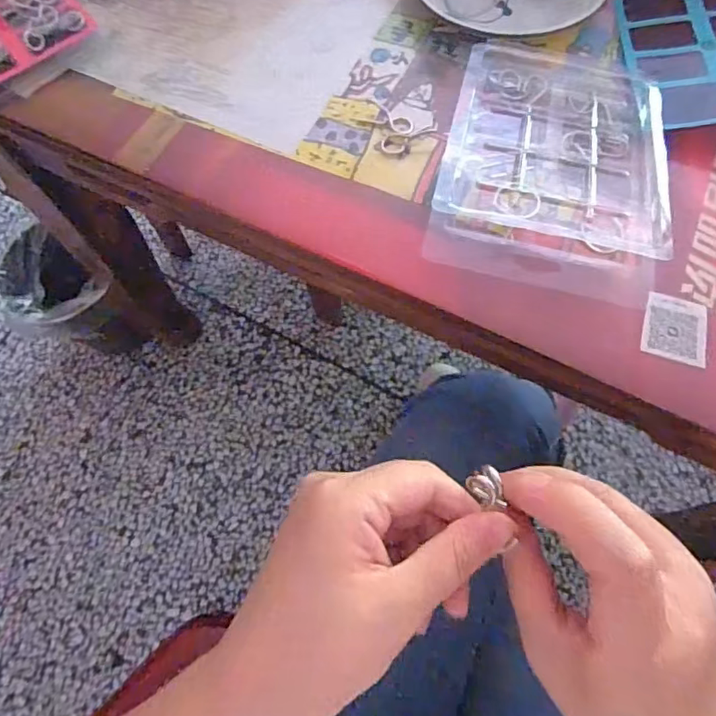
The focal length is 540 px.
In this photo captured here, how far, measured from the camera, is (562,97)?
34.3cm

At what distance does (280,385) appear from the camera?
41.82 inches

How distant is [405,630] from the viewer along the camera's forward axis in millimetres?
224

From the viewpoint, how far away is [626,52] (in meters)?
0.364

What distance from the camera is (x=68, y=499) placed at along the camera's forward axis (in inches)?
39.88

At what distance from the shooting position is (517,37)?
1.240 ft

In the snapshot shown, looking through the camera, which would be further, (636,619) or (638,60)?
(638,60)

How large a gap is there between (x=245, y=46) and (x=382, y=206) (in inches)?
6.91

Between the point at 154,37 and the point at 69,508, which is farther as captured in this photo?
the point at 69,508

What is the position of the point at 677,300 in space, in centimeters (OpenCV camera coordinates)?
(18.9, -3.7, 31.0)

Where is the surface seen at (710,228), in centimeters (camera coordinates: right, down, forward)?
(22.1, -8.4, 32.3)

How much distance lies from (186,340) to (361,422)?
1.241 feet

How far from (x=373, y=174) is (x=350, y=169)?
16mm

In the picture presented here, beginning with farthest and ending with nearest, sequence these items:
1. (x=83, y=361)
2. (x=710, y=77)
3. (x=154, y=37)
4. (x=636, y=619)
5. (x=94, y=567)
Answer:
(x=83, y=361) → (x=94, y=567) → (x=154, y=37) → (x=710, y=77) → (x=636, y=619)

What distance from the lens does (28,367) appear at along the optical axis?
3.553ft

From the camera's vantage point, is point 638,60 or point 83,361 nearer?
point 638,60

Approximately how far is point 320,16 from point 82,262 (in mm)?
658

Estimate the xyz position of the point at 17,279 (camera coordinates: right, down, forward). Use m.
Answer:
(-0.559, -0.141, 0.902)

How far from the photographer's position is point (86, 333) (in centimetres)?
108.5

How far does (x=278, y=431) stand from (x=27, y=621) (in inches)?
18.68

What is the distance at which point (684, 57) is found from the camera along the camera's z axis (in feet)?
1.143

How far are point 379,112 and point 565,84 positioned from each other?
13.2cm

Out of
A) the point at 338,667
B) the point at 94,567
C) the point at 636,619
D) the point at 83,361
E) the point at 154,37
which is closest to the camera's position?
the point at 636,619
